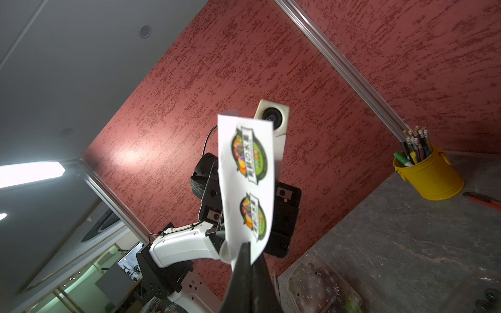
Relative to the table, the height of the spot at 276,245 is 0.358 m.
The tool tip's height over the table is 0.405 m.
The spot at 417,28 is 0.357 m above the table.
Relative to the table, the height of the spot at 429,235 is 0.000 m.
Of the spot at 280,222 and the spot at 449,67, the spot at 280,222 is higher.
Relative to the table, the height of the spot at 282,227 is 0.359 m.
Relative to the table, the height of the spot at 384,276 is 0.000 m.
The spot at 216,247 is 0.372 m above the table.
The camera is 0.444 m above the table.
